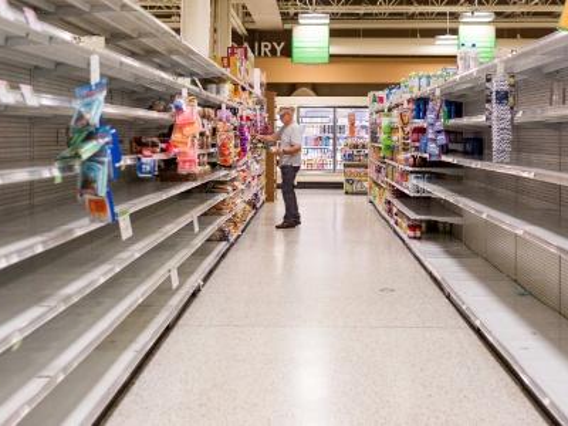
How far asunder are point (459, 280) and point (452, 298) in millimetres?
226

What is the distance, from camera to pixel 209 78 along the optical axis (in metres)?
7.52

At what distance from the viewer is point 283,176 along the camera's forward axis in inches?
364

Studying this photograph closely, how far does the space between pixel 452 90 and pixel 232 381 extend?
3810mm

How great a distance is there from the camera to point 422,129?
6.94 m

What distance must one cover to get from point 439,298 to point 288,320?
4.26ft

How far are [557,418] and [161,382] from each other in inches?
71.9

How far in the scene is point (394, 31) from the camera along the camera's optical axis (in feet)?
54.4

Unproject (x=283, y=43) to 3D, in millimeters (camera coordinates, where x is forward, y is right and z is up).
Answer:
(16740, -15, 4305)

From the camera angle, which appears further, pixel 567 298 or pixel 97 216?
pixel 567 298

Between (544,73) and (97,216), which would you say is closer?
(97,216)

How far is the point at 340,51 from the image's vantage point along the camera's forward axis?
51.2 feet

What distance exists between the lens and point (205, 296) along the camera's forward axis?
5169mm

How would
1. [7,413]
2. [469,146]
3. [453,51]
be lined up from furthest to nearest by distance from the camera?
[453,51] → [469,146] → [7,413]

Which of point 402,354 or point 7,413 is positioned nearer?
point 7,413

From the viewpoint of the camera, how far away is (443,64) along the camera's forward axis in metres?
15.9

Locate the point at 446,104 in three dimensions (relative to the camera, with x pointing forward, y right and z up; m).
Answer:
(6.16, 1.53, 1.02)

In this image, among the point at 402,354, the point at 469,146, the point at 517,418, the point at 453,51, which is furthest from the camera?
the point at 453,51

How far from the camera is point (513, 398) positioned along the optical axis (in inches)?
119

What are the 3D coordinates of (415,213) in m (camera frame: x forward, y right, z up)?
(7.05, 1.41, -0.01)

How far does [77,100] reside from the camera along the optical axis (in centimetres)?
267

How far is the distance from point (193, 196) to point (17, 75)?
3344 millimetres

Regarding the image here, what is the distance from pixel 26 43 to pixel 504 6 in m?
12.8
